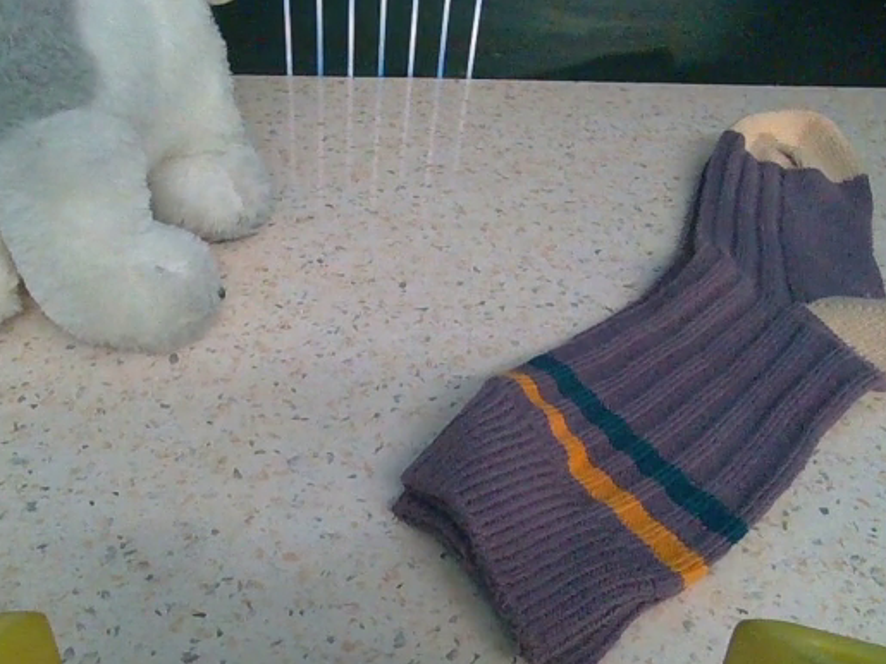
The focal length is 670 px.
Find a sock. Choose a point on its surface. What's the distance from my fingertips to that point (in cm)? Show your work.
Where the fingertips would meet: pixel (387, 654), depth ≈ 9.3 cm
Sock: pixel (606, 468), depth ≈ 20.2 cm
Forward = object depth - fingertip depth = 20.2 - 9.3 = 10.9 cm
Right of the fingertips ≈ 6.8 cm
Down from the fingertips ≈ -1.6 cm
Total distance = sqrt(forward^2 + right^2 + down^2) = sqrt(10.9^2 + 6.8^2 + (-1.6)^2) = 12.9 cm
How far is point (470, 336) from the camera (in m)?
0.254
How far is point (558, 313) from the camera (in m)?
0.266
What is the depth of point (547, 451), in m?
0.198
